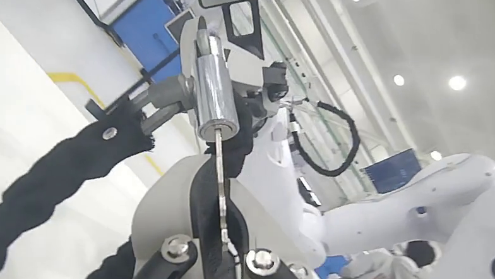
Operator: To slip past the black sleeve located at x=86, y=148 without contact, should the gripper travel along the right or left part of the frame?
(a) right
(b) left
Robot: a
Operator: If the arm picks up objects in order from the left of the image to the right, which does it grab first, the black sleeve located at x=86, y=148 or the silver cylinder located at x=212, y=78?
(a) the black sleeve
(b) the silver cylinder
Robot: a
